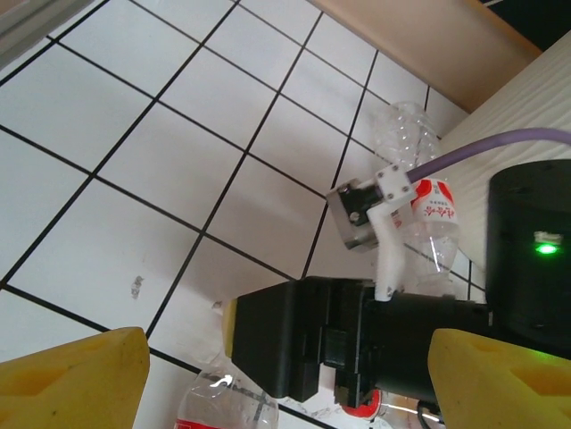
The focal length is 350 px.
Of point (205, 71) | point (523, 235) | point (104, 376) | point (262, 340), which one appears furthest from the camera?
point (205, 71)

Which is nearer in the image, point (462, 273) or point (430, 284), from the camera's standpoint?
point (430, 284)

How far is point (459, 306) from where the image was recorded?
0.569 feet

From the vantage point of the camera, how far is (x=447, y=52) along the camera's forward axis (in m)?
0.55

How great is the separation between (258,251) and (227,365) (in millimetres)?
98

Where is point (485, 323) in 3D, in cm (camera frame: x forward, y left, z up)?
(16.2, -9.3, -4.9)

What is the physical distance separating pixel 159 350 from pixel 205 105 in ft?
0.77

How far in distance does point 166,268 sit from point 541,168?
250 millimetres

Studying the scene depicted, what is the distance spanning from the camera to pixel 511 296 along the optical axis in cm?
14.1

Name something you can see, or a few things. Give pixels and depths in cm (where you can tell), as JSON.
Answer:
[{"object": "purple cable", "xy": [500, 143]}, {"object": "bin wall", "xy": [526, 98], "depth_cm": 33.9}, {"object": "clear red-label bottle", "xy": [426, 223]}]

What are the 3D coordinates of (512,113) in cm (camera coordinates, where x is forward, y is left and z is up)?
(35.2, -23.0, 10.4)

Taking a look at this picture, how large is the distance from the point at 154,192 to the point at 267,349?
0.583 ft

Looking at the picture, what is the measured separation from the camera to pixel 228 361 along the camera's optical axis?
0.27 meters

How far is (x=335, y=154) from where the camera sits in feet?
1.34

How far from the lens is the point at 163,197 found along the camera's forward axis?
0.30 meters

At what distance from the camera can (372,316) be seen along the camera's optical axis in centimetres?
18.5

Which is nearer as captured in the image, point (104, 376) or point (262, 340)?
point (104, 376)

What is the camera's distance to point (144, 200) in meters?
0.29
